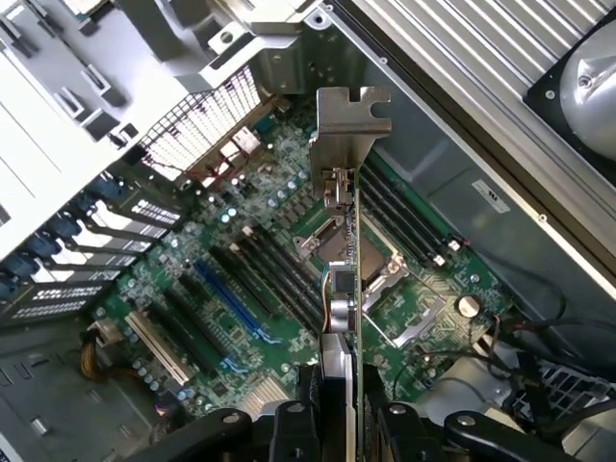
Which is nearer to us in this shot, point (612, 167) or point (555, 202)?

point (555, 202)

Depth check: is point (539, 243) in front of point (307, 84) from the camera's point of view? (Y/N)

Y

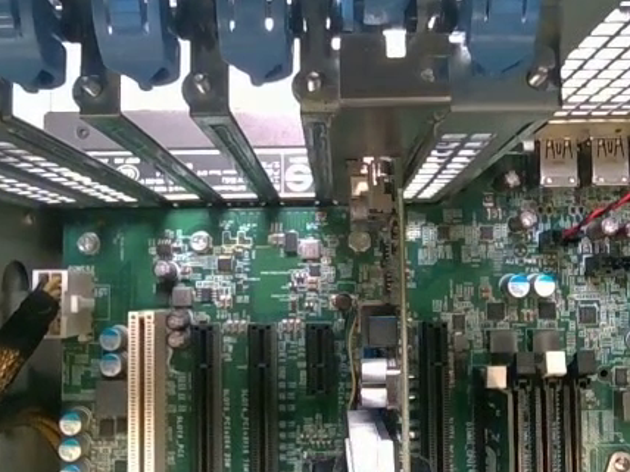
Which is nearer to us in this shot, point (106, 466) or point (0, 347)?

point (0, 347)

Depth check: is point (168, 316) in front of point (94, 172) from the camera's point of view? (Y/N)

N

